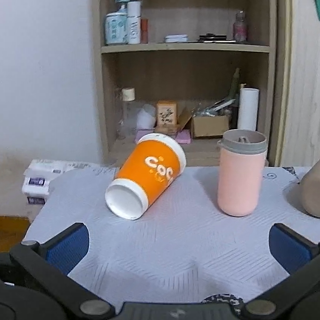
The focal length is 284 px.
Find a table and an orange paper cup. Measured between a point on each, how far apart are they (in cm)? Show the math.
Table: pixel (184, 259), depth ≈ 31.9 cm
Orange paper cup: pixel (148, 179), depth ≈ 38.8 cm
Difference across the image ≈ 10.3 cm
Depth difference = 38.8 - 31.9 = 6.9 cm
Total distance = √(difference across the image² + depth difference²) = √(10.3² + 6.9²) = 12.4 cm
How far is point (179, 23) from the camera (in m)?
0.925
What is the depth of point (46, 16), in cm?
95.1
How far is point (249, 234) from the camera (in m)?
0.362
